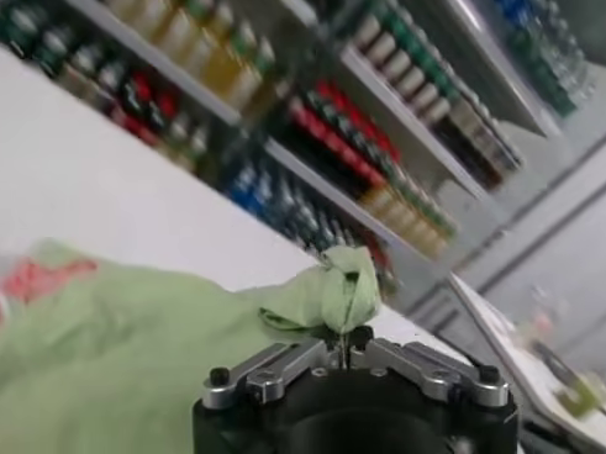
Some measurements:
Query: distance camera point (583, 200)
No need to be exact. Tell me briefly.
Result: About 2.7 meters.
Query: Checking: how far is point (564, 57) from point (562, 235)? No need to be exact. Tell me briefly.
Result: I get 1.7 meters.
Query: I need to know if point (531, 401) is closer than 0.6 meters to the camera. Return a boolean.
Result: False
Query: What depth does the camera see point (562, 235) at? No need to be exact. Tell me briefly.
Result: About 2.8 meters from the camera.
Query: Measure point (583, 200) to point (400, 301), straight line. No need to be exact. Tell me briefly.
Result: Straight line: 1.8 meters.
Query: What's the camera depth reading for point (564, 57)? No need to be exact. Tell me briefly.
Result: Looks like 1.5 meters.
